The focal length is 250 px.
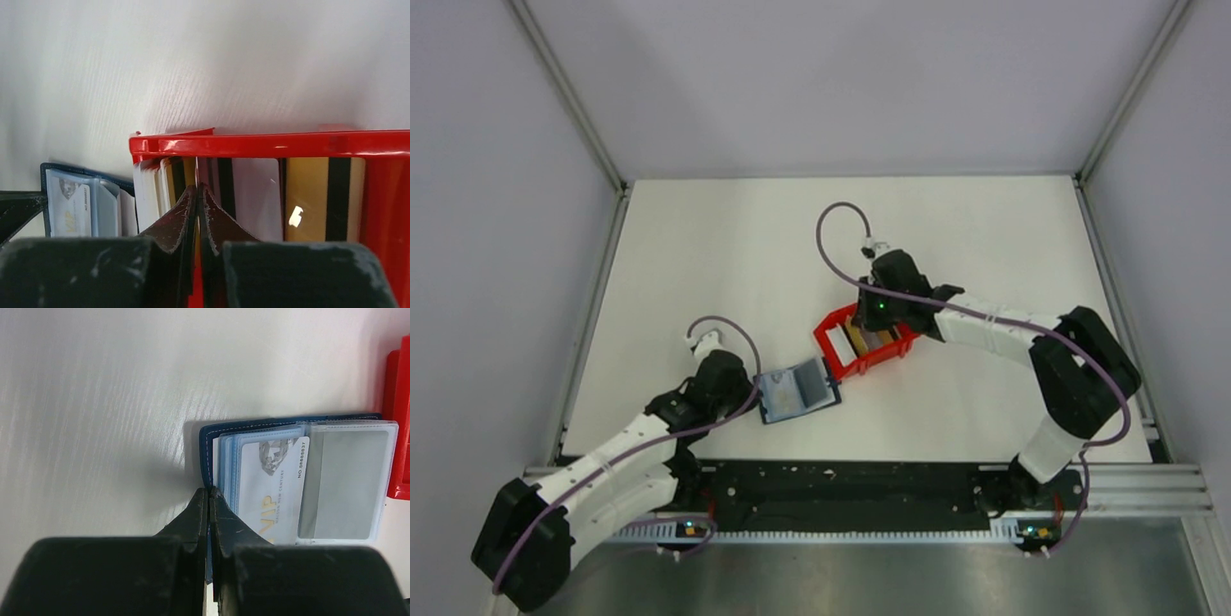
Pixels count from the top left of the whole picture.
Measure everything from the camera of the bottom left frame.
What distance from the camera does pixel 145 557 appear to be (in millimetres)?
32

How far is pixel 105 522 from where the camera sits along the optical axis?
13.4 cm

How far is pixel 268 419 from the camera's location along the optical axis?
16.1 cm

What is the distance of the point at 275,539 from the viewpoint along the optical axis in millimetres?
170

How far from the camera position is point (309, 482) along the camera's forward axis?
6.78 inches

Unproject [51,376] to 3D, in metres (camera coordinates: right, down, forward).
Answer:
(-0.068, -0.037, 0.107)

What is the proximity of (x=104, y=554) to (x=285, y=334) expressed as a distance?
0.161 meters

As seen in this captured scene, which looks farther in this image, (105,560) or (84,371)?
(84,371)

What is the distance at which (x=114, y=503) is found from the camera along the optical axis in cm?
13.3

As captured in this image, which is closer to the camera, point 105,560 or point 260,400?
point 105,560

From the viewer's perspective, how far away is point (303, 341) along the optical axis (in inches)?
6.23

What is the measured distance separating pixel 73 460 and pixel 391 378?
0.769 feet

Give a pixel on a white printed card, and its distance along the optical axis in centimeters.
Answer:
(275, 488), 15.8 centimeters

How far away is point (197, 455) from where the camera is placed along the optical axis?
5.79 inches

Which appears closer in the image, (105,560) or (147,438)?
(105,560)

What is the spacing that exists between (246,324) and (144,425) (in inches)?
3.15

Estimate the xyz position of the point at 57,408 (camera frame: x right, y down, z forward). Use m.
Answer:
(-0.067, -0.024, 0.111)

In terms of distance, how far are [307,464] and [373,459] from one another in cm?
4.7
